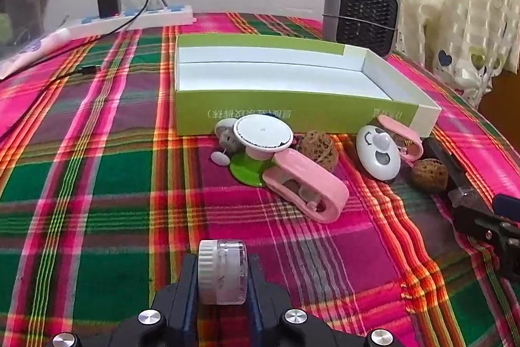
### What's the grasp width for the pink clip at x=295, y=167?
Just about 2.5cm.

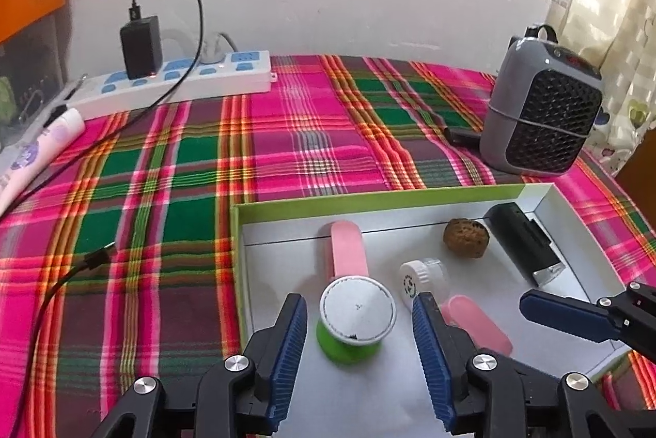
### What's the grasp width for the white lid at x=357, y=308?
Just about 3.3cm.

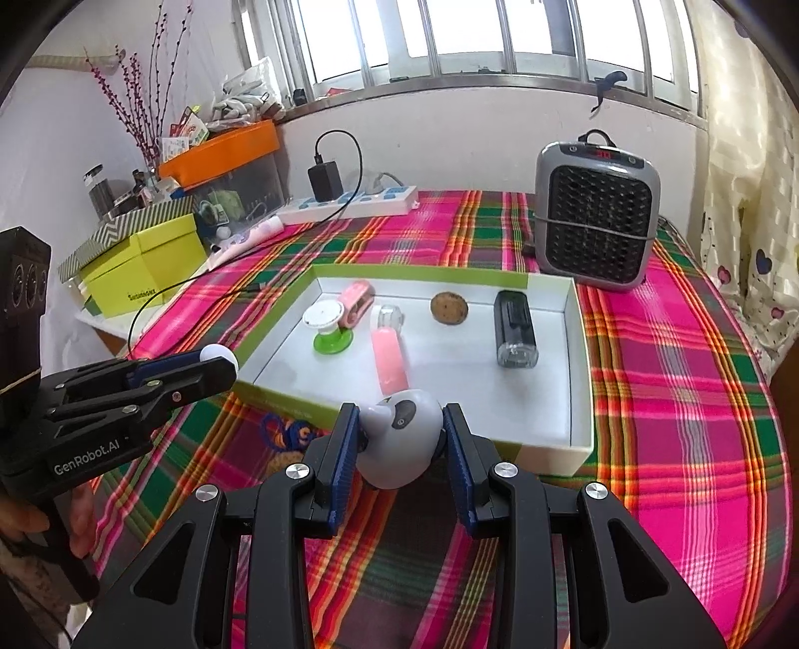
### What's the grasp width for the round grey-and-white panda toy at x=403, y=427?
Just about 2.7cm.

